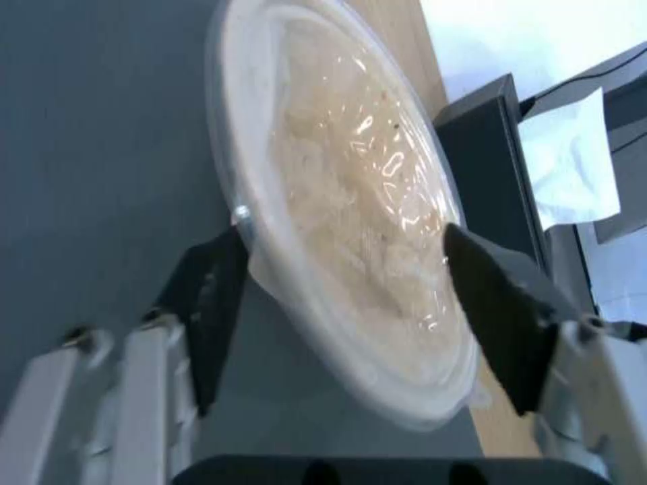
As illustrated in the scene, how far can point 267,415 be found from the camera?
0.552 ft

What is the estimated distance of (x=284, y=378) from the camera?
0.180 m

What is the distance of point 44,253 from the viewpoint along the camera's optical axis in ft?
0.359

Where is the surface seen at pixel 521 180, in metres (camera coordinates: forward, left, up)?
(0.358, -0.218, 0.055)

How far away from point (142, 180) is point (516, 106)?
16.76 inches

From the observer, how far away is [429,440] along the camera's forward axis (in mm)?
287

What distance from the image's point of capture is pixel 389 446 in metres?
0.242

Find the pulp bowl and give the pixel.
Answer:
[350,221]

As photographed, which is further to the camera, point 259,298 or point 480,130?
point 480,130

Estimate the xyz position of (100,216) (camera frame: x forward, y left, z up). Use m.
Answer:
(0.124, 0.085, 0.009)

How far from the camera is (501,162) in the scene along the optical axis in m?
0.360

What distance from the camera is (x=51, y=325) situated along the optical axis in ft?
0.355

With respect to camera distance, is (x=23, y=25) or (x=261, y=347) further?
(x=261, y=347)

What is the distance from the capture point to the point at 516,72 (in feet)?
1.488

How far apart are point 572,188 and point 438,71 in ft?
0.711

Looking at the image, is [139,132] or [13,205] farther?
[139,132]

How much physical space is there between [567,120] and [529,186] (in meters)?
0.076
